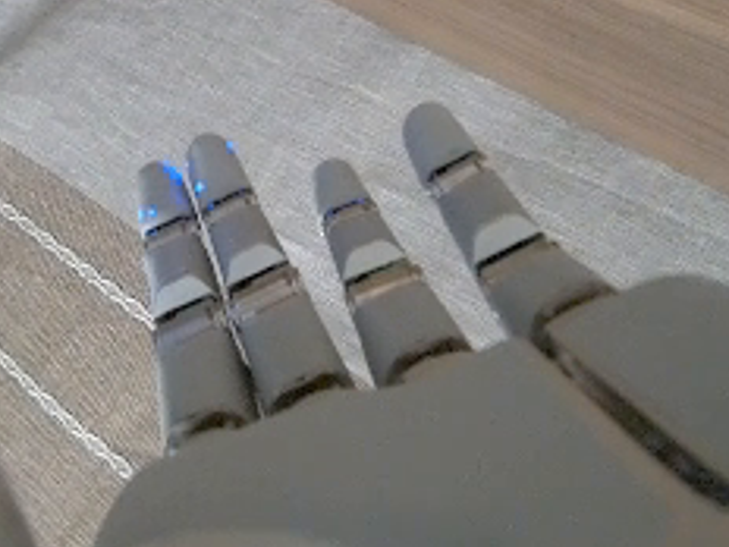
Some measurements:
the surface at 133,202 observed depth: 60.9 centimeters.
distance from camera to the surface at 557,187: 52.6 centimeters.
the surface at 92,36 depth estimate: 65.3 centimeters.
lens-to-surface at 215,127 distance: 60.3 centimeters.
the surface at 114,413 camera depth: 57.4 centimeters.
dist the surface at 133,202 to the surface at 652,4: 43.1 centimeters.
